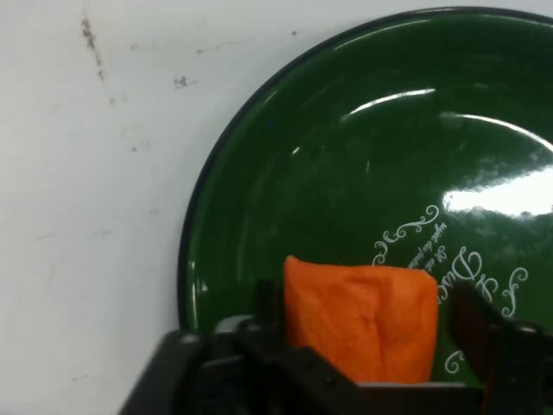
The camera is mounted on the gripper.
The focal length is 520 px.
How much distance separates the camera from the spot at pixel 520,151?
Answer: 23.4cm
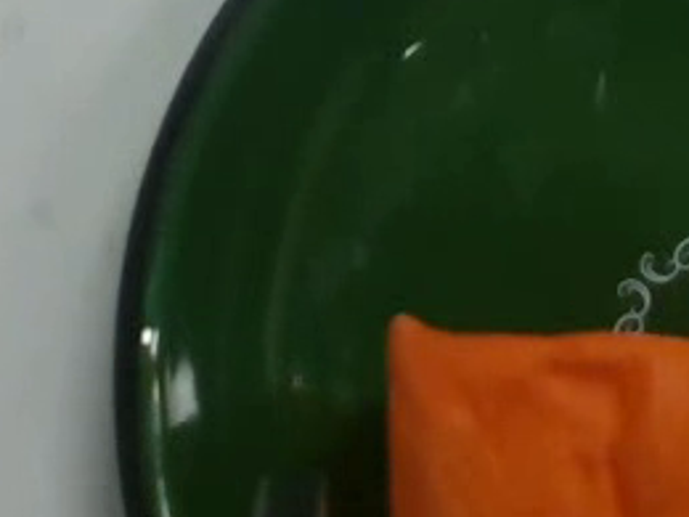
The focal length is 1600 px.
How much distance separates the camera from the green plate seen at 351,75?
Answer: 27.1cm
